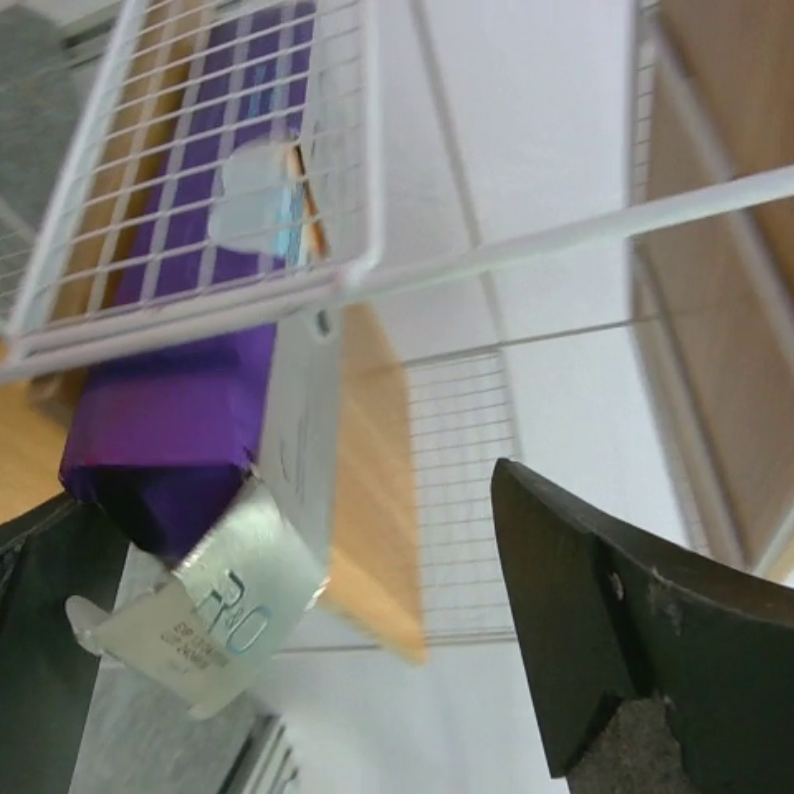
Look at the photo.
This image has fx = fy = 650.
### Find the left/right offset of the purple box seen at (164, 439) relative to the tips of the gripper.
2.5 centimeters to the left.

